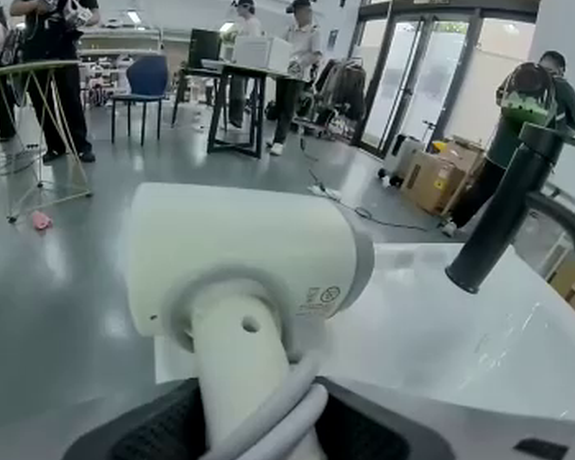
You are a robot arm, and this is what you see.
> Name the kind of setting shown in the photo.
a large indoor workspace
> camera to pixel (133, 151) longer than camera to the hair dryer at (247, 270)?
yes
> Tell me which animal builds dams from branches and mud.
the beaver
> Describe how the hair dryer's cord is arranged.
wrapped around the handle
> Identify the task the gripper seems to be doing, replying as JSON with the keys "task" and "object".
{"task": "holding or moving an object near a sink", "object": "white hair dryer"}
